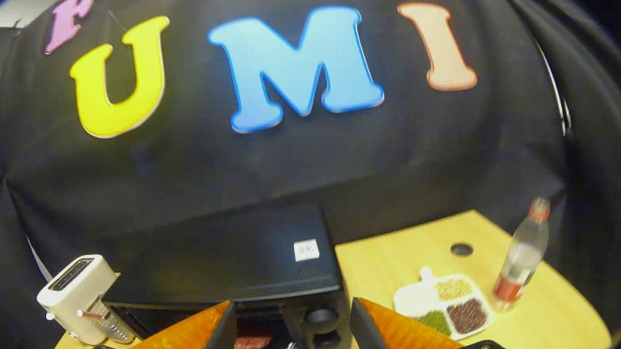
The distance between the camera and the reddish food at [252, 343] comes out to 28 centimetres.
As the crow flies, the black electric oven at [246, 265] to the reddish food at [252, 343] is 14 centimetres.
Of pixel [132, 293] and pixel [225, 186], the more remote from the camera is pixel [225, 186].
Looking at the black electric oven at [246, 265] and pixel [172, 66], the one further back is pixel [172, 66].
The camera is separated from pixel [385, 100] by 53 centimetres.
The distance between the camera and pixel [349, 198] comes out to 57 centimetres.
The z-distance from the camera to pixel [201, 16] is 44 centimetres.
